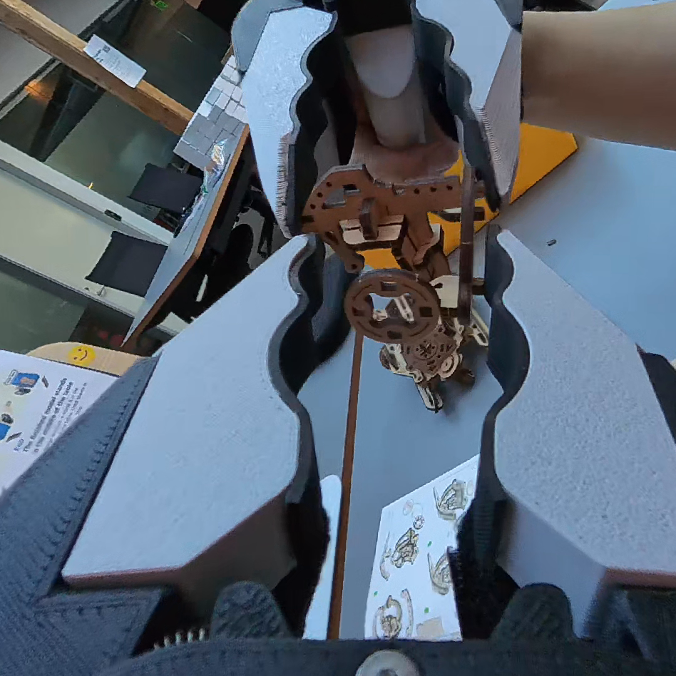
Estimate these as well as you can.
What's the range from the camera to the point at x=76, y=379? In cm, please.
60.3 cm
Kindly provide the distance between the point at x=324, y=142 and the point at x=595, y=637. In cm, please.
16.5 cm
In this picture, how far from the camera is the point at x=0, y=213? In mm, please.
5085 mm
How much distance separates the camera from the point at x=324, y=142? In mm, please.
192 mm
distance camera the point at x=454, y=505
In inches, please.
19.0 in
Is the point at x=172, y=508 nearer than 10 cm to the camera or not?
Yes
